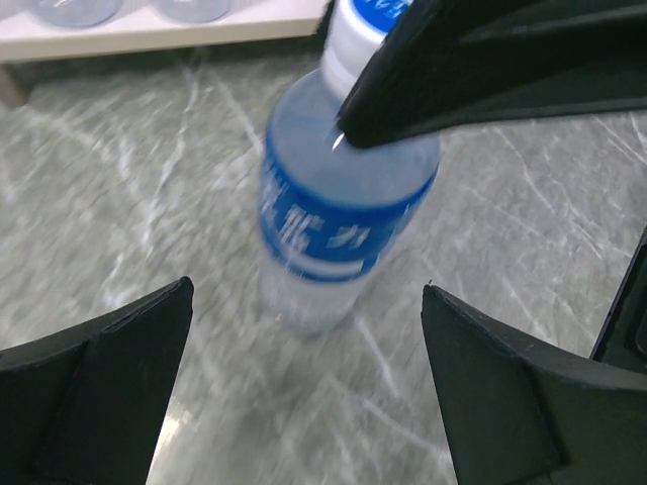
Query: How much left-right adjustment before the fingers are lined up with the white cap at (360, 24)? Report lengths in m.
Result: 0.014 m right
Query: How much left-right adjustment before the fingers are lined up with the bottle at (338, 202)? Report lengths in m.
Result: 0.011 m right
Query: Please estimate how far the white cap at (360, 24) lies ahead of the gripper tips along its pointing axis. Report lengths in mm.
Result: 14 mm
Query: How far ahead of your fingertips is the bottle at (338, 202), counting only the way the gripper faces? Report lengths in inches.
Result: 0.2 in
